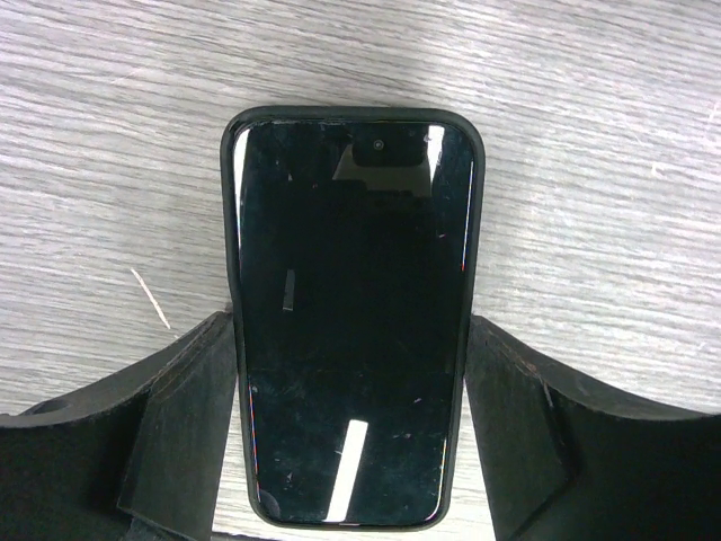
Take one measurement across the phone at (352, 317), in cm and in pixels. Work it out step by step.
Physical size: about 7.4 cm
Edge pixels: (236, 317), (469, 317)
Apparent size = 469 - 236 = 233 px
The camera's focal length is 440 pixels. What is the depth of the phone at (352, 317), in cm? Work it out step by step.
Distance = focal length * physical size / apparent size = 440 * 7.4 / 233 = 14.0 cm
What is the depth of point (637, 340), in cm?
15.8
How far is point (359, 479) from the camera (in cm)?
15.9
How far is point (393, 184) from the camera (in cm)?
12.8
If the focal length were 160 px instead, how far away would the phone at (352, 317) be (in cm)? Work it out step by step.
Distance = focal length * physical size / apparent size = 160 * 7.4 / 233 = 5.1 cm
